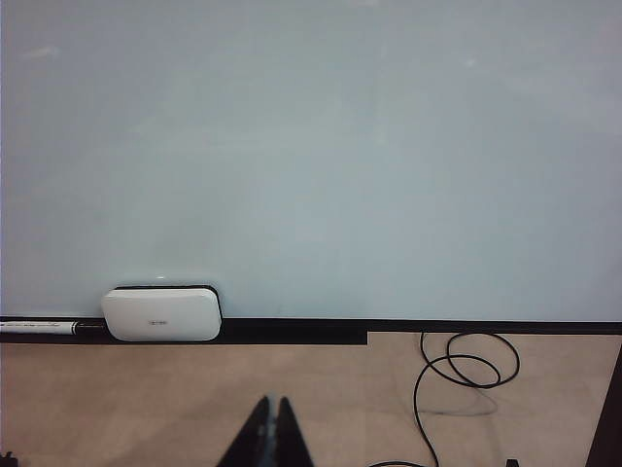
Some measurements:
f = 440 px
From where this photo was taken, how far away is point (290, 226)? Round it. 0.46 m
Point (191, 63) and point (207, 446): which one is nearer to the camera? point (191, 63)
Can you tell how far point (12, 49) is from the camera? Round it. 0.40 m
What's the depth of point (328, 248) in this frame? Round it. 0.46 m
Checking: how far is point (598, 128) from my camera right now? Round it. 0.39 m
Please tell me the depth of point (601, 232) as seen from the camera. Round it. 0.43 m
how far is it point (290, 226) to point (191, 63)
Round it. 0.18 m
Straight-line distance, point (328, 248) to point (207, 446)? Round it. 0.95 m
